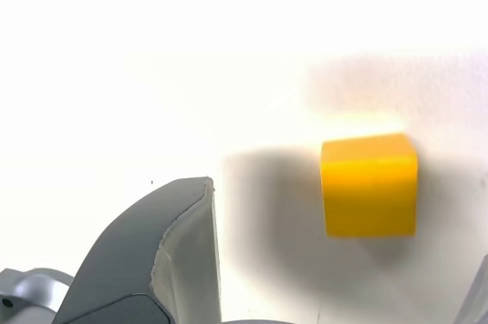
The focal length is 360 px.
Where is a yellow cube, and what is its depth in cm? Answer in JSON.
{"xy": [368, 185], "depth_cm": 16.1}
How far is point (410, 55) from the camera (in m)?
0.168
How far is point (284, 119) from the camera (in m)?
0.199
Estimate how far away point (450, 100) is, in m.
0.171
